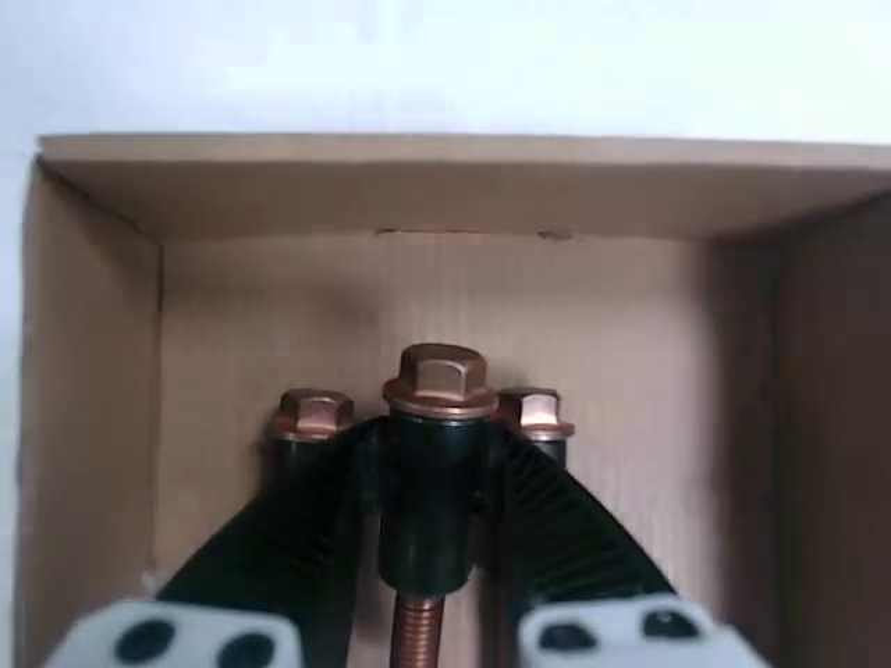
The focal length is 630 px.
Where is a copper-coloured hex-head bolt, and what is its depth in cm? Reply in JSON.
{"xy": [440, 382], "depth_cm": 11.3}
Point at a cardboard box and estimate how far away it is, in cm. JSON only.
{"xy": [691, 285], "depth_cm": 14.3}
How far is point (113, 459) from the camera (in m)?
0.125
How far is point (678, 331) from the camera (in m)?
0.143
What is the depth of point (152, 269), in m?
0.138
